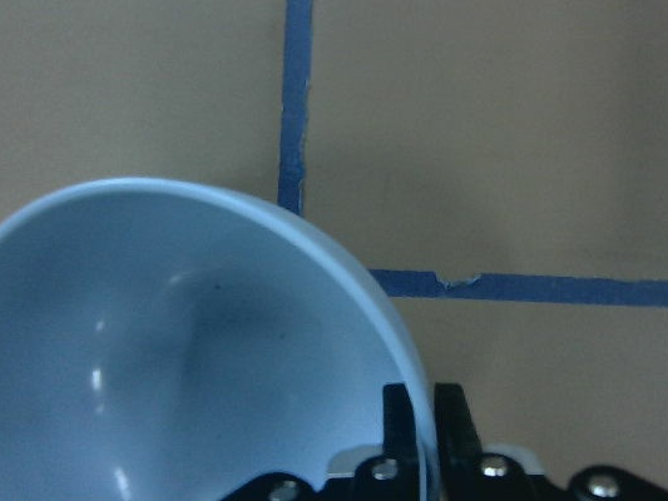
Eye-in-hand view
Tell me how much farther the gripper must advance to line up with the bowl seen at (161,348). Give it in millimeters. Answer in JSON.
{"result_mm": 43}
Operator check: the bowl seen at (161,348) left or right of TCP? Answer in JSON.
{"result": "left"}
